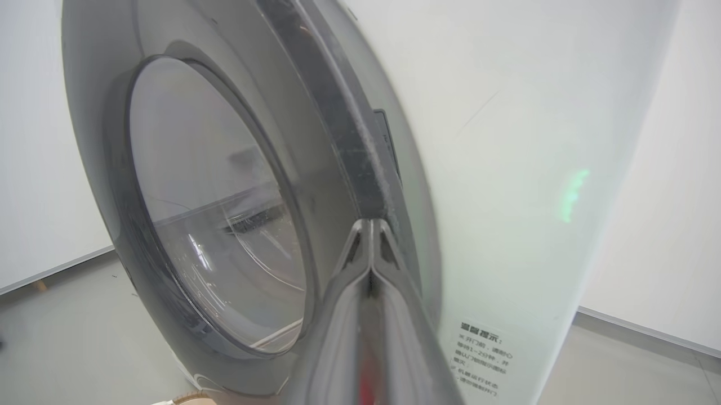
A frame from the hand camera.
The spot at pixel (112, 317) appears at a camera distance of 73.7cm.
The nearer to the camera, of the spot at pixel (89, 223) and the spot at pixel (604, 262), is the spot at pixel (604, 262).
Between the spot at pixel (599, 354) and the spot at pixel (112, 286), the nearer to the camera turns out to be the spot at pixel (599, 354).
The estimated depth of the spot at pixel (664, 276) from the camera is 53.4cm.
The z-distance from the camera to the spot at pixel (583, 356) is 59.3cm.
